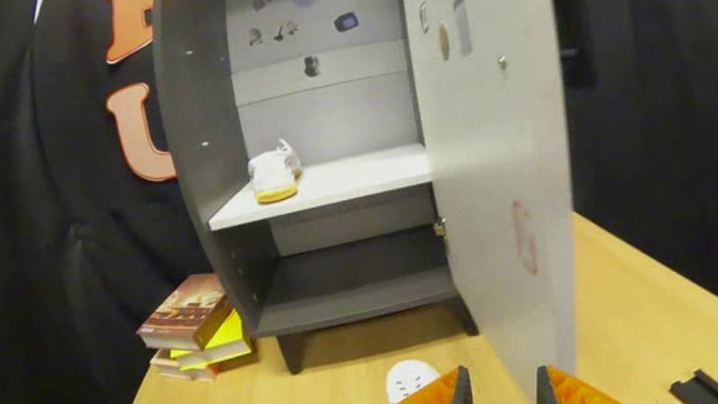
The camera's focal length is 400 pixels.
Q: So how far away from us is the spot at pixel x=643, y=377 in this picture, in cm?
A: 38.8 cm, roughly.
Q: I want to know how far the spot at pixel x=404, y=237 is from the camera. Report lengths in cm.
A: Somewhere near 77.9 cm.
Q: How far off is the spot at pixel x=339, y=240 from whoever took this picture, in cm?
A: Looks like 82.0 cm.
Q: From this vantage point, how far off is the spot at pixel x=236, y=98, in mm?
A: It's about 719 mm away.
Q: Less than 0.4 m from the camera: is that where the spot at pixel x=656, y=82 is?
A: nope
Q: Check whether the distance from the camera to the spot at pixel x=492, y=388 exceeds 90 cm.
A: nope
